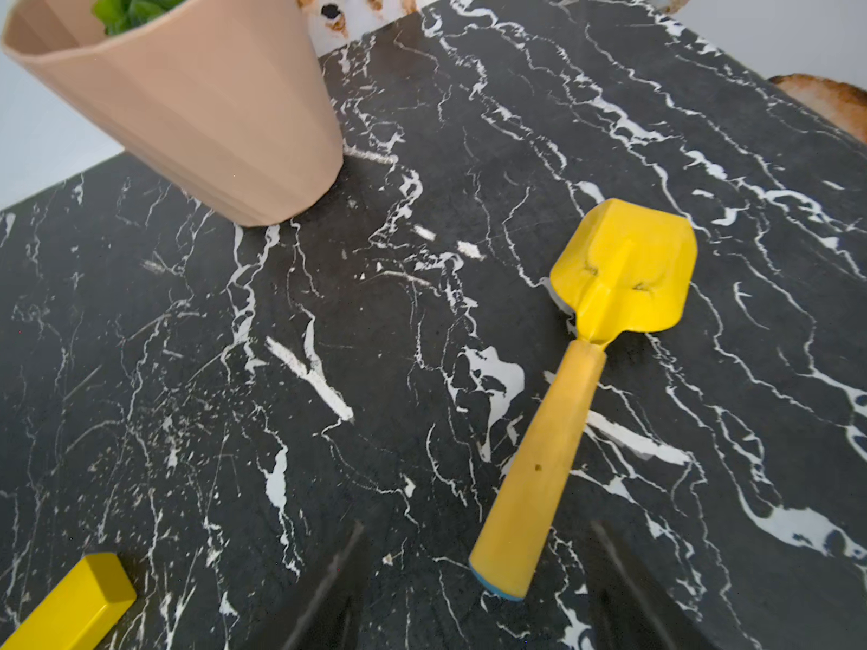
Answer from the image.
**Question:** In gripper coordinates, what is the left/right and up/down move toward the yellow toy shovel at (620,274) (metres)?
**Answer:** right: 0.068 m, up: 0.031 m

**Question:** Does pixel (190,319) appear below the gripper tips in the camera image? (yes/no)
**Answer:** no

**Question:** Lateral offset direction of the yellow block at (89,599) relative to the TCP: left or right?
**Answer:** left

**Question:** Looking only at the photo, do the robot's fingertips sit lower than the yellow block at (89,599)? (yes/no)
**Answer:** no

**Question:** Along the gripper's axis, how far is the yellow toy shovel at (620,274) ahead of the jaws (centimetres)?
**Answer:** approx. 10.8 cm

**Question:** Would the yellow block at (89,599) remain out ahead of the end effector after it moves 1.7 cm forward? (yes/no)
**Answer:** yes

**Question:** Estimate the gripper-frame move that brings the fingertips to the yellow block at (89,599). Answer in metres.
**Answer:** left: 0.178 m, down: 0.089 m, forward: 0.033 m

